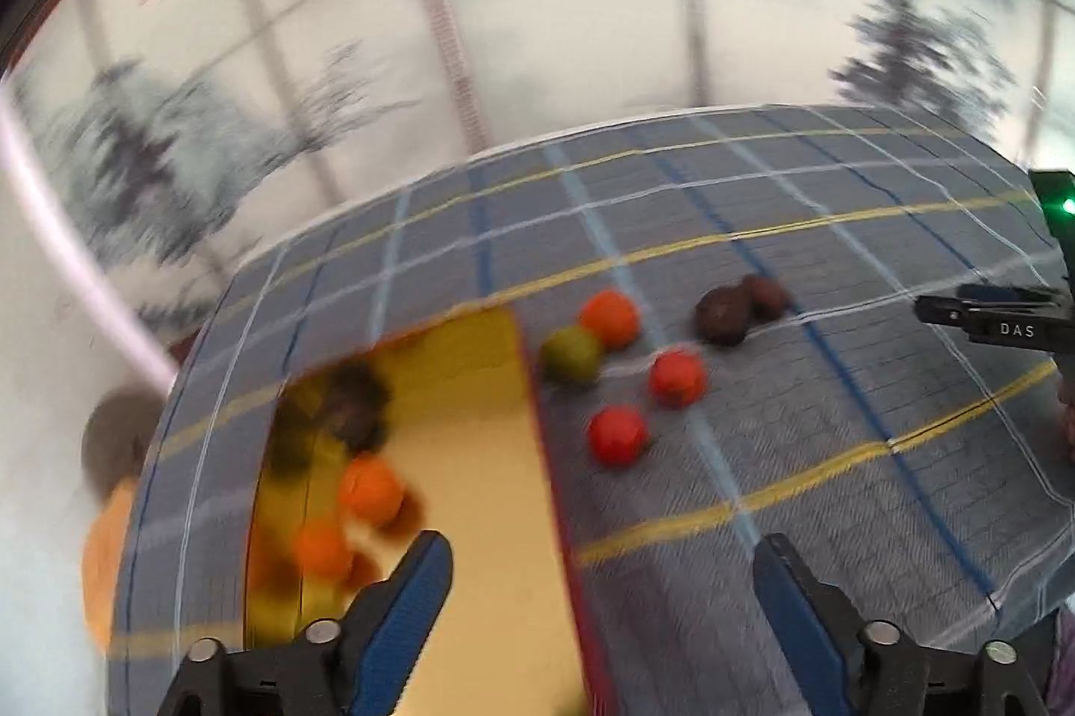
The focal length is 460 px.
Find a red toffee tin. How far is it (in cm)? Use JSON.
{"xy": [480, 535], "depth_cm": 23.7}
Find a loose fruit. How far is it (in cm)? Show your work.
Location: (616, 434)
Opposite edges: (618, 405), (618, 468)
Size in the image = 468 - 405 = 63 px
Actual size ~ 3.2 cm
Depth = focal length * actual size / size in the image = 460 * 3.2 / 63 = 23.4 cm
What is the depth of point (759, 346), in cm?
28.3
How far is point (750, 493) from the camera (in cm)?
22.6
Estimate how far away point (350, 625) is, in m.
0.070
